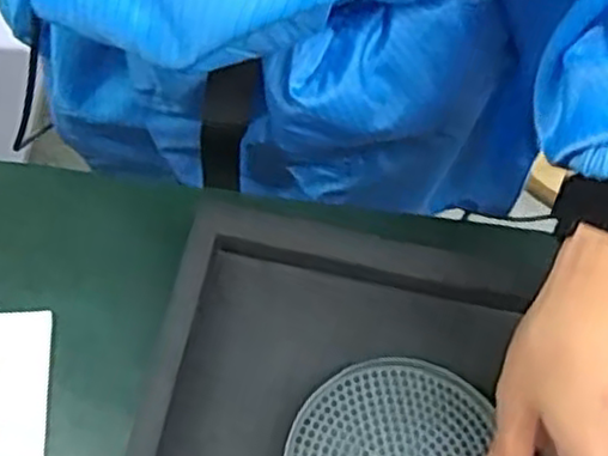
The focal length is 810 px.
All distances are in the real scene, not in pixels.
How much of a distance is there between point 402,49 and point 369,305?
0.449ft

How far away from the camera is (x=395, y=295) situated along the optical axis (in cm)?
44.5

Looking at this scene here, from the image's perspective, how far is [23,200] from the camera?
1.518 ft

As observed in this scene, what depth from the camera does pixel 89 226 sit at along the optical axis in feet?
1.514

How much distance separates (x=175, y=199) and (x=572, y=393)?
0.245 meters

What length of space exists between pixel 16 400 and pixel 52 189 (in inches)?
4.79

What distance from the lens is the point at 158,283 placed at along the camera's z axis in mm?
459

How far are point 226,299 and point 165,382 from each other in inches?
2.26

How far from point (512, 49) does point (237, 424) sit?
25.2 centimetres

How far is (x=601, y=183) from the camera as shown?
0.336 meters

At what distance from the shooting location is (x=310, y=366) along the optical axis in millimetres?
432

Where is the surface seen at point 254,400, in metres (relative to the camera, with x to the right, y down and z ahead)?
(-0.027, 0.091, 0.423)

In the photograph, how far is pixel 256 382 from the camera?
426mm

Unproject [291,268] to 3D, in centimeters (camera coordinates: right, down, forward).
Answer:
(-0.8, 2.2, 44.5)

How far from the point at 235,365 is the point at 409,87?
17.2 centimetres

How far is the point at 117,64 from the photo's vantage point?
1.557 ft

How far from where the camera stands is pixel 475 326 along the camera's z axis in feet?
1.424

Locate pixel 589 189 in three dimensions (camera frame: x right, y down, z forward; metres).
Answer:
(0.116, -0.016, 0.339)
